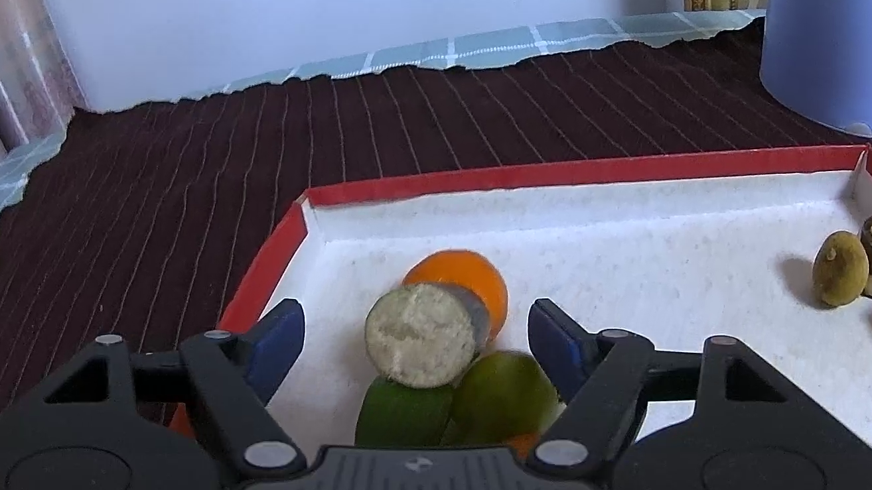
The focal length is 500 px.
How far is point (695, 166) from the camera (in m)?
0.218
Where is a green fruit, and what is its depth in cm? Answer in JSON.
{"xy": [505, 396], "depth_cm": 14.5}
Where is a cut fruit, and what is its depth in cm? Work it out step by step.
Location: (468, 270)
Endpoints: (425, 258), (507, 312)
Apparent size = √((507 − 425)² + (312 − 258)²) = 98 px
Real size ≈ 3.8 cm
Distance = focal length × real size ÷ apparent size = 500 × 3.8 ÷ 98 = 19.4 cm
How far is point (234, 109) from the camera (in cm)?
47.9
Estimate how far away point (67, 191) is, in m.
0.418
